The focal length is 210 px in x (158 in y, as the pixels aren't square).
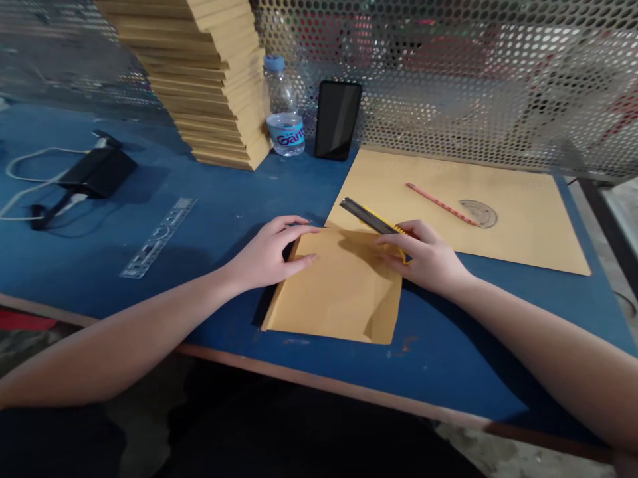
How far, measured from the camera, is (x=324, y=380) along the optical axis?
249 mm

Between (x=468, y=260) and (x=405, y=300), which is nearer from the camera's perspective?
(x=405, y=300)

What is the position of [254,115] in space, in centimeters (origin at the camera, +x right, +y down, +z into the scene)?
(-12.2, -30.9, 41.1)

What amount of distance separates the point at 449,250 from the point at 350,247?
142mm

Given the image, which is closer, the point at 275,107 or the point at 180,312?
the point at 180,312

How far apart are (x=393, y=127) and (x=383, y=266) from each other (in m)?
0.42

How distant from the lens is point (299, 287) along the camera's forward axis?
308 millimetres

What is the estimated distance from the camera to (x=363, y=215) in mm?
300

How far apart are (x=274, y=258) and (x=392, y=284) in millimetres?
177

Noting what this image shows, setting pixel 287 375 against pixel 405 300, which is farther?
pixel 405 300

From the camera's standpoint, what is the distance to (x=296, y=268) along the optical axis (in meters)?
0.27

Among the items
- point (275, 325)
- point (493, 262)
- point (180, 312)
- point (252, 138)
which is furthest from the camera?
point (252, 138)

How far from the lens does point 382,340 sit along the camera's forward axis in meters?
0.27

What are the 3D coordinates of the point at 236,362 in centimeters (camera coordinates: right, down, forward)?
(-10.3, 20.6, 26.7)

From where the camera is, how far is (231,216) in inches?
15.76

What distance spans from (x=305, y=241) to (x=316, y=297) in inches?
4.75

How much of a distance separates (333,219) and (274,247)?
0.15 metres

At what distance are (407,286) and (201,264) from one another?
323 millimetres

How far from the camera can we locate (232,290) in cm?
26.3

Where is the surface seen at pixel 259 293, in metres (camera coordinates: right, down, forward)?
(-0.083, 0.101, 0.298)

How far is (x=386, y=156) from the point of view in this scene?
493 millimetres

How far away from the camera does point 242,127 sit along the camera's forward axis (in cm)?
39.7

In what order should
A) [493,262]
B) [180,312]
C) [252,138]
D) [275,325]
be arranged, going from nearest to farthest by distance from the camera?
[180,312], [275,325], [493,262], [252,138]
